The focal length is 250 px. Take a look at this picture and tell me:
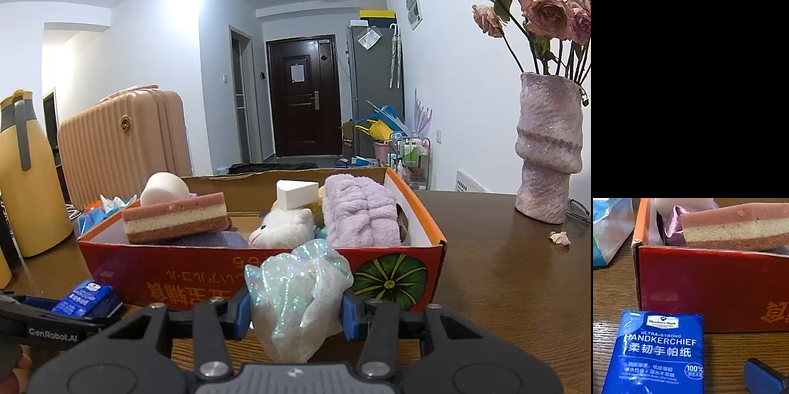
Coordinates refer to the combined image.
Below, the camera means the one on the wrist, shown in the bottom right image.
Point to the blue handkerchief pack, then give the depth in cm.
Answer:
[656,367], 12.8 cm

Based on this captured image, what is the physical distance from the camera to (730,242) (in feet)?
0.551

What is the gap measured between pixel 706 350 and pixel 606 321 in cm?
8.0

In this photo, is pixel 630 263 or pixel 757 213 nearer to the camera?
pixel 757 213

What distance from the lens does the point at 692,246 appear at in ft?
0.642

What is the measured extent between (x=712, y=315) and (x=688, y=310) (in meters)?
0.017

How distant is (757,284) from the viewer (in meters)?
0.159

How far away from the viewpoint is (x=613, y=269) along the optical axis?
0.245 metres

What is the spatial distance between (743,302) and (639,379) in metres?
0.086

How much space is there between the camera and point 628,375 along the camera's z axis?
0.121 m

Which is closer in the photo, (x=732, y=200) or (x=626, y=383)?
(x=626, y=383)

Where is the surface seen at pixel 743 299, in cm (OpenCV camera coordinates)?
(3.5, 0.2, 16.7)

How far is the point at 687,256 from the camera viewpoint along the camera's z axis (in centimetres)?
14.2

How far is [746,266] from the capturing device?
149 millimetres

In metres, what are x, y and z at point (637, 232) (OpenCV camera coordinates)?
(-0.033, -0.040, 0.150)

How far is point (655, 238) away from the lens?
0.187m

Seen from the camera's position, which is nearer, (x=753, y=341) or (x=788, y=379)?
(x=788, y=379)

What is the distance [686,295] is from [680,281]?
0.012 m
